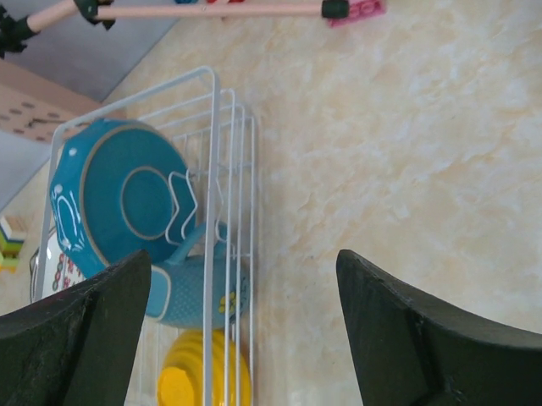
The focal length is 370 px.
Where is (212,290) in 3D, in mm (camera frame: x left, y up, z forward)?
(57, -86, 357)

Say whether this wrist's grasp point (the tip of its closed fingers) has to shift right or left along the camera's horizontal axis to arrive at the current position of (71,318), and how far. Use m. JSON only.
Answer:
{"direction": "left", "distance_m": 0.033}

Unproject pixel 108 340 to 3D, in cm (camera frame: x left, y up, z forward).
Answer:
(4.5, -3.8, 9.9)

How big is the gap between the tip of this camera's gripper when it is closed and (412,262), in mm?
250

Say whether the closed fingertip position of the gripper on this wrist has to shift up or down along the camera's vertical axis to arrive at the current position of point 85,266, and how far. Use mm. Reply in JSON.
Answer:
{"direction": "down", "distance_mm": 37}

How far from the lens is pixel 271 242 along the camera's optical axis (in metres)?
0.432

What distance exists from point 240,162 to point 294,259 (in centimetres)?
14.2

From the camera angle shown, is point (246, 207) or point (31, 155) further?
point (31, 155)

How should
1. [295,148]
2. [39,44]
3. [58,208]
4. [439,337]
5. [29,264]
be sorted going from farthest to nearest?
[29,264] > [39,44] > [295,148] > [58,208] > [439,337]

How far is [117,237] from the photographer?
0.349 m

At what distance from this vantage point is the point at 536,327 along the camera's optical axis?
295mm

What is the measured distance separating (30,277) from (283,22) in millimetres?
667

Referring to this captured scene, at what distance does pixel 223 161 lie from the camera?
19.40 inches

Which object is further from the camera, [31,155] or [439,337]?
[31,155]

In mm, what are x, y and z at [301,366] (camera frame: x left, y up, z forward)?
(-31, -174, 387)

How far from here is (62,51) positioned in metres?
0.586

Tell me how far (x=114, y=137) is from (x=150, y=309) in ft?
0.571

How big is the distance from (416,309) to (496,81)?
13.17 inches

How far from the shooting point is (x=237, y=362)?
0.379m

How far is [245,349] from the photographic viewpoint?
0.424 m

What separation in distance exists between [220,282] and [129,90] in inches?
17.28

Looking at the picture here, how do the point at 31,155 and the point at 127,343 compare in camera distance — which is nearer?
the point at 127,343

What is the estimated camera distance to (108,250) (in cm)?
33.9

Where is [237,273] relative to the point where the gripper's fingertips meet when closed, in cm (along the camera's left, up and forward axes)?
(2.5, -5.4, 24.0)

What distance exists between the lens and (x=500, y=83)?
0.338 metres

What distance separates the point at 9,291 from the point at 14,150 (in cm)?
29.6

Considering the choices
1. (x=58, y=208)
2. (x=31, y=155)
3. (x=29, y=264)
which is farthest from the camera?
(x=31, y=155)
